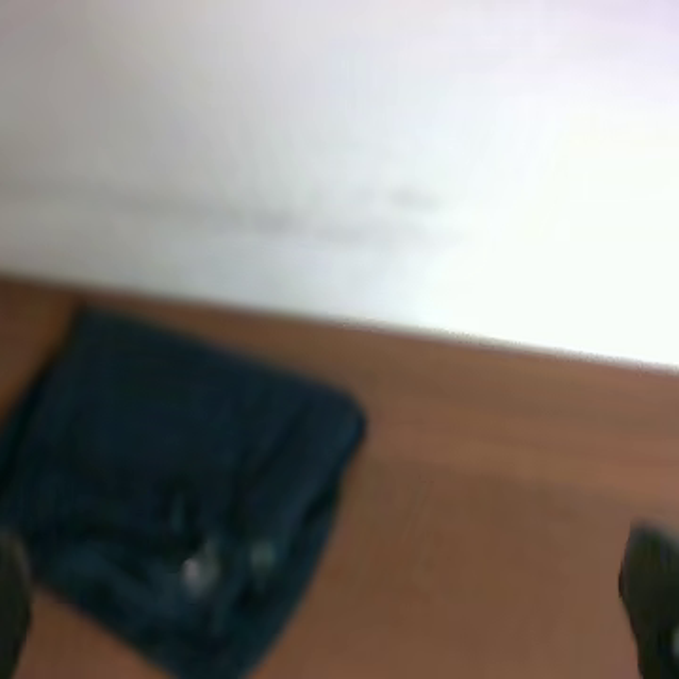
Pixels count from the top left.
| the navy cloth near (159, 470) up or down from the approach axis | down |
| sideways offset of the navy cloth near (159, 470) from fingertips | left by 0.140m |
